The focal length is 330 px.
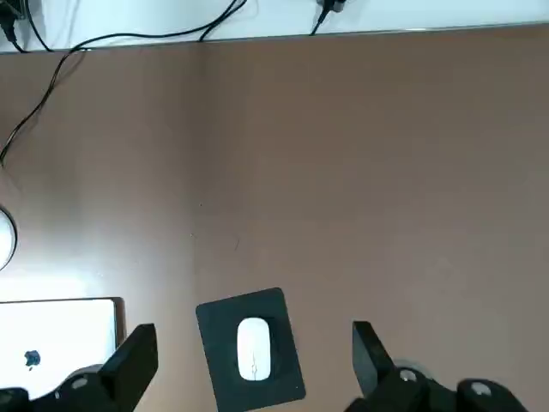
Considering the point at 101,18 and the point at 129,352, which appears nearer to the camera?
the point at 129,352

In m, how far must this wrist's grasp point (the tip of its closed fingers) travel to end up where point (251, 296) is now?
0.468

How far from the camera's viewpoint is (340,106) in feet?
2.005

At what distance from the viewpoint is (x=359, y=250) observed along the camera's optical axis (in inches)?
23.81

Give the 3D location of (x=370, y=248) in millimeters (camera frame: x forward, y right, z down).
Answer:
(604, 172, 75)

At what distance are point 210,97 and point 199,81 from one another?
0.037 meters

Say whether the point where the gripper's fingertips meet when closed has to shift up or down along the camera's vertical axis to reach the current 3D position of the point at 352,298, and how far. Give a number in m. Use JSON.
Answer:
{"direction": "down", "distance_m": 0.111}

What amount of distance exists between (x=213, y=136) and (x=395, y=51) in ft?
1.218

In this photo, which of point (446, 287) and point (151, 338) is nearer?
point (151, 338)

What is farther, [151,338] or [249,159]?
[249,159]

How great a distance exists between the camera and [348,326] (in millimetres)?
603

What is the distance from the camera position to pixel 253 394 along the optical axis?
60.7 centimetres

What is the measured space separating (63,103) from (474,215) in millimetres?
796

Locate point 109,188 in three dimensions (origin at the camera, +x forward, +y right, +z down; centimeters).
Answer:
(62.1, -31.2, -3.6)

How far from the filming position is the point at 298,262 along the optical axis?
0.608 metres

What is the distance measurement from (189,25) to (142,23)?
0.292 feet

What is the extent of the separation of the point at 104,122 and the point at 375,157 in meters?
0.511

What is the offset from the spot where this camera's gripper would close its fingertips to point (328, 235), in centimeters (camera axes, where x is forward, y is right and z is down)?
(45.1, 10.6, -0.3)

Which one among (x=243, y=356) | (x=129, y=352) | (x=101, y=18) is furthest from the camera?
(x=101, y=18)

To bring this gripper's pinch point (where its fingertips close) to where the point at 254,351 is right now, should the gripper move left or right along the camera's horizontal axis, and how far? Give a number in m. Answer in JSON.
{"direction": "left", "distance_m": 0.029}

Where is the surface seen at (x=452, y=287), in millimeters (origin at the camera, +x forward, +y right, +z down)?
(599, 321, 145)

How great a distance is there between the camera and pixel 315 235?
1.994 ft

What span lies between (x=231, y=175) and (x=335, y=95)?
24.3 centimetres

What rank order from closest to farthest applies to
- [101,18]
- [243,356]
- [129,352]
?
[129,352]
[243,356]
[101,18]

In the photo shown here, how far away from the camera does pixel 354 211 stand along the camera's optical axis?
606 millimetres

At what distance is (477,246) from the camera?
1.966 feet

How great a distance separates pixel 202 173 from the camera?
61.6cm
